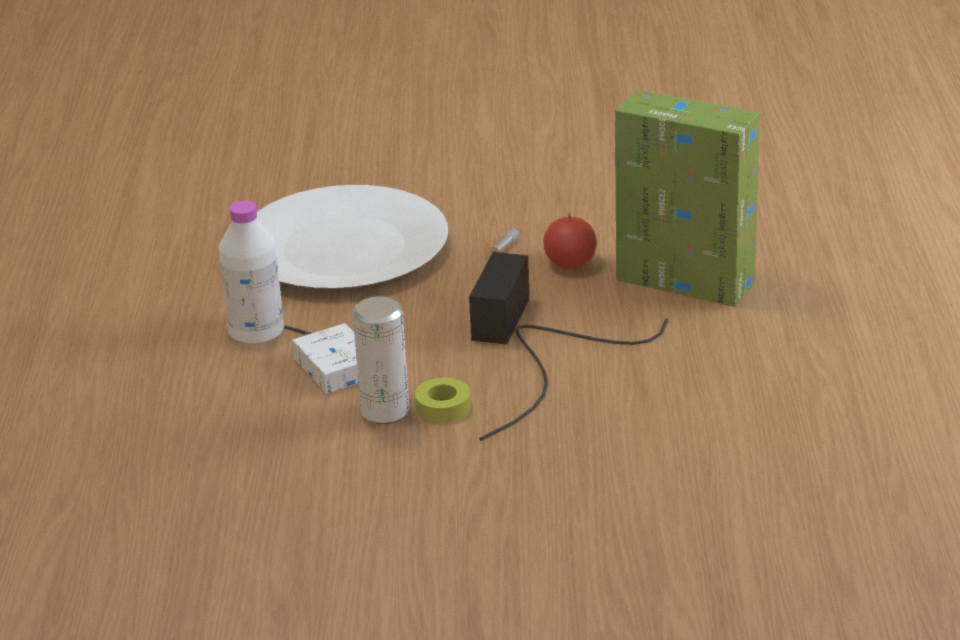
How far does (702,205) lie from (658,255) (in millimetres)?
95

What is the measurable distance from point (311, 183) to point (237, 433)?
57.5cm

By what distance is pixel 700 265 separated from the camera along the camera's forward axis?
2.571 m

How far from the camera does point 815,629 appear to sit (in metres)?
2.075

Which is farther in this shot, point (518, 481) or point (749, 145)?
point (749, 145)

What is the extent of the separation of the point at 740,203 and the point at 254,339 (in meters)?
0.576

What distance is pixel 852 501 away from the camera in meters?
2.244

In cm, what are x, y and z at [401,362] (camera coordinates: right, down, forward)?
(-8.4, 4.5, 236.6)

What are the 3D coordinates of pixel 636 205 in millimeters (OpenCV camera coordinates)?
(182, -133, 2573)

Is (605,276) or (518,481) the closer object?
(518,481)

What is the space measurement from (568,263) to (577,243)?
2.8cm

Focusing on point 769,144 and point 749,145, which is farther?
point 769,144

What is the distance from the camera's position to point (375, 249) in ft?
8.918

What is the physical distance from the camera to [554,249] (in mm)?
2637

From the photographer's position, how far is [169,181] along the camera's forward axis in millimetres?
2903

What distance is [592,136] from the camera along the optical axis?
2966mm

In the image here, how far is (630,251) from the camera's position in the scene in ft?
8.559
